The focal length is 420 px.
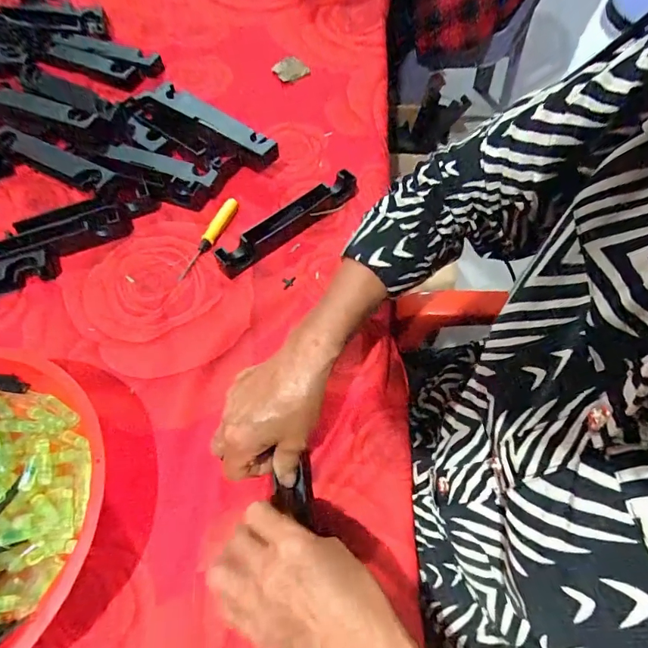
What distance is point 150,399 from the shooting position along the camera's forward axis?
0.401m

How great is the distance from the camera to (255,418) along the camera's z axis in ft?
1.000

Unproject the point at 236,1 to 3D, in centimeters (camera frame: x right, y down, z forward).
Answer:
(-16.4, -60.5, 79.0)

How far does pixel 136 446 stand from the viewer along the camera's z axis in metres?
0.382

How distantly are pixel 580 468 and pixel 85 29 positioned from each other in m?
0.912

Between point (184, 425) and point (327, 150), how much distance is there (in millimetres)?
407

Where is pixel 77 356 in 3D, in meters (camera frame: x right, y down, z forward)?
(-0.247, 0.033, 0.423)

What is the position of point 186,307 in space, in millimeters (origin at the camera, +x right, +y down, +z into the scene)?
(-148, -18, 454)

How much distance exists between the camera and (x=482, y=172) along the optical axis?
309mm

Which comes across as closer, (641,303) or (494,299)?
(641,303)

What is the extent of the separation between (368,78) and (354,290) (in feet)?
1.800

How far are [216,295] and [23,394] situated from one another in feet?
0.640

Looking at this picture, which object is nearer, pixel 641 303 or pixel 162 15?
pixel 641 303

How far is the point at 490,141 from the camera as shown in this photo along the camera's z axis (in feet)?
0.985

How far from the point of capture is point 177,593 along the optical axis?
1.080 feet

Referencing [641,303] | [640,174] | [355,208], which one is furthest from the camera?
[355,208]

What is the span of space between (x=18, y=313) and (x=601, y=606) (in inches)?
21.48

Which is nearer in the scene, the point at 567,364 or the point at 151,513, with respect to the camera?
the point at 567,364

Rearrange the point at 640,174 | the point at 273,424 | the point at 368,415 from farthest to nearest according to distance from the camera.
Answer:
the point at 368,415 → the point at 273,424 → the point at 640,174

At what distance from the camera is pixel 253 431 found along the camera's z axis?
30.4cm

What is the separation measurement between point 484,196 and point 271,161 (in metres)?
0.318

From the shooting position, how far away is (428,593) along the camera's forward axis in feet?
1.173

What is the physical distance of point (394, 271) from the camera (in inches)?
13.04
